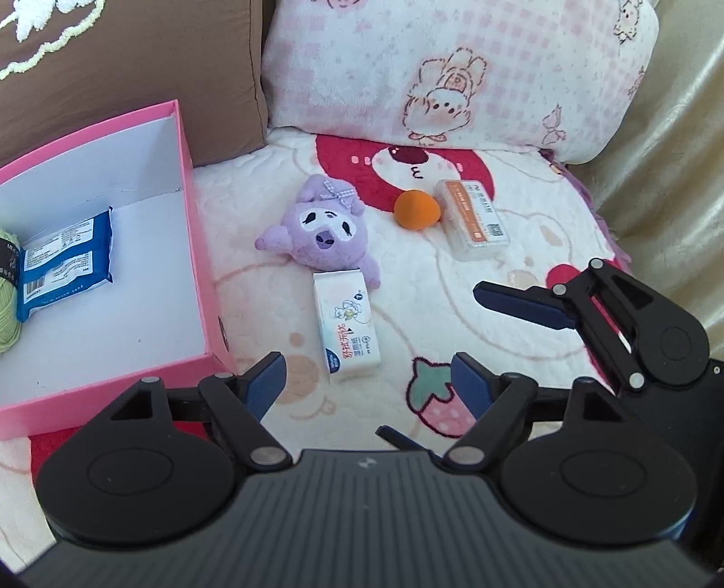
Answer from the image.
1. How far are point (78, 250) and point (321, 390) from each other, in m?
0.251 metres
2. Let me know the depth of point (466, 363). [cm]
11.9 centimetres
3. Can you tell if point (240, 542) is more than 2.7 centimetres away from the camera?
Yes
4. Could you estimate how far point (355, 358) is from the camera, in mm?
254 millimetres
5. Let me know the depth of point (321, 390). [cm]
25.5 centimetres
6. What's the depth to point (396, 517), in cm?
4.5 centimetres
